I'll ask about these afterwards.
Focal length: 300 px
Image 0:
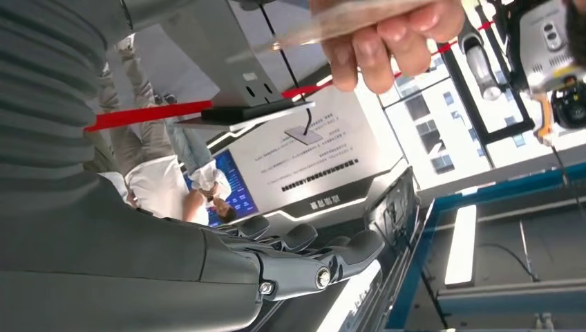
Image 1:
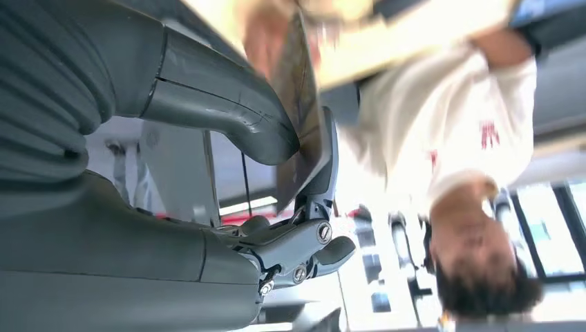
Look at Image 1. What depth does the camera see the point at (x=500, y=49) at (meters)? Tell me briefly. Approximately 0.74 m.
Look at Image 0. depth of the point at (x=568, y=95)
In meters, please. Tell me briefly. It's roughly 1.44 m from the lens.
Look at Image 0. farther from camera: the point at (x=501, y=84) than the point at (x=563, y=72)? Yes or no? Yes.
